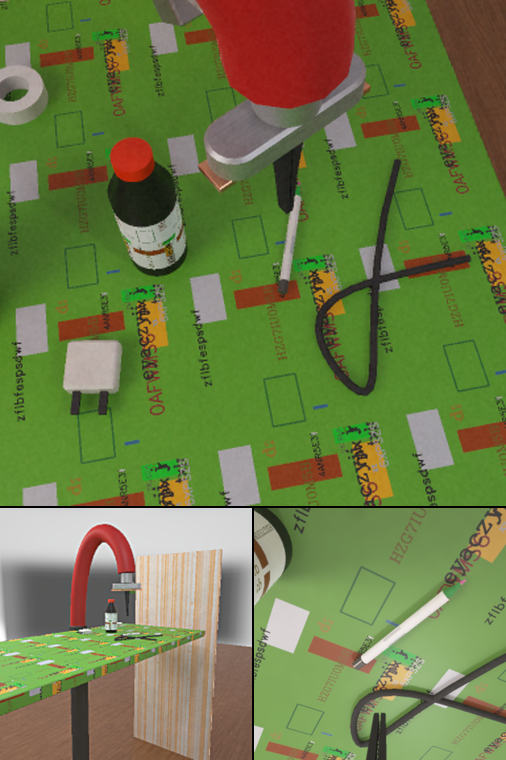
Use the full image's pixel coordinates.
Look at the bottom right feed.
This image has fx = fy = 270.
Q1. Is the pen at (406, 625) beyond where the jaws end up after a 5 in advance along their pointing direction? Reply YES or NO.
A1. NO

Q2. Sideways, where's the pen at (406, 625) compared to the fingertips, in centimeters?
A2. 1.6 to the right

